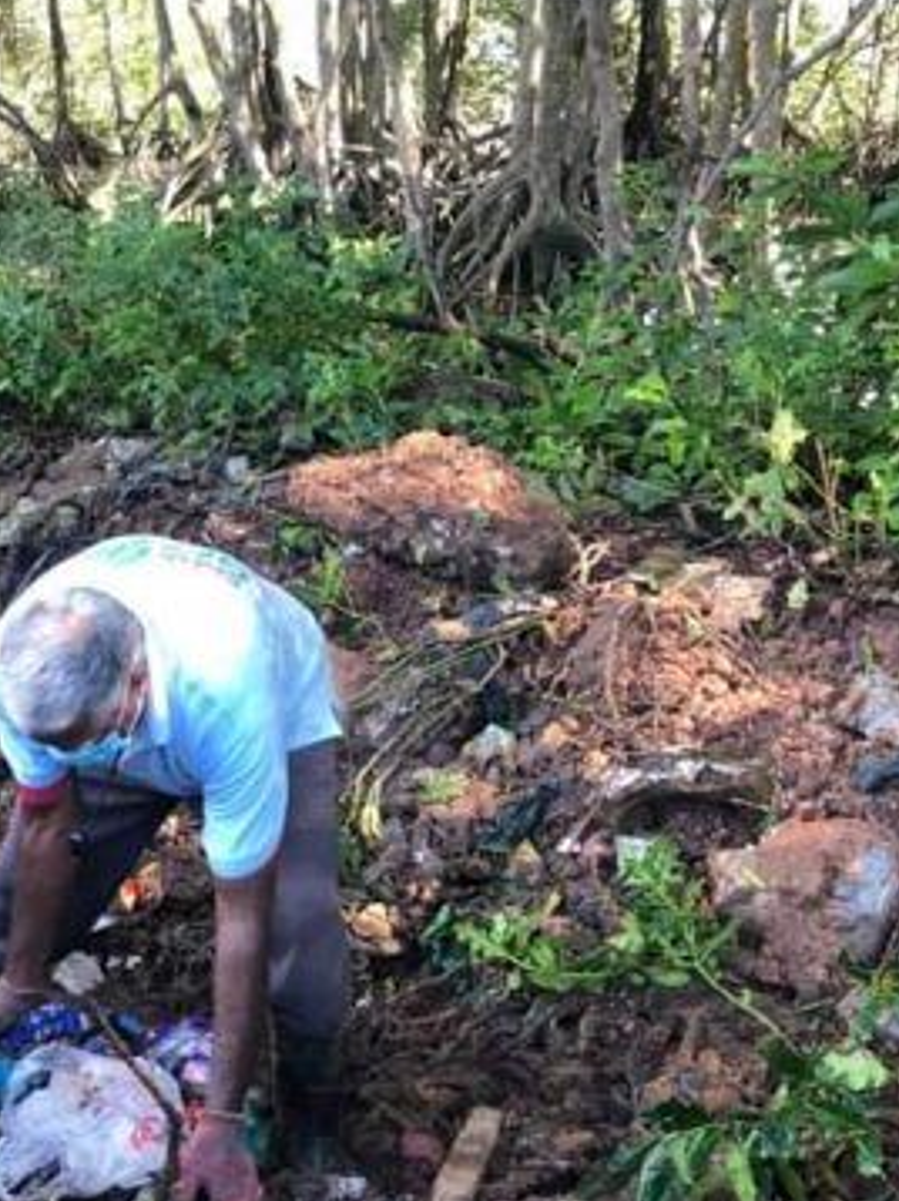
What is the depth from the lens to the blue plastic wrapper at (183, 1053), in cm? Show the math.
Opposite edges: (187, 1019), (187, 1094)
Actual size across the view ≈ 14.8 cm
Size in the image = 1094 − 1019 = 75 px
Focal length ≈ 1630 px
Depth = focal length × actual size ÷ size in the image = 1630 × 14.8 ÷ 75 = 321.7 cm
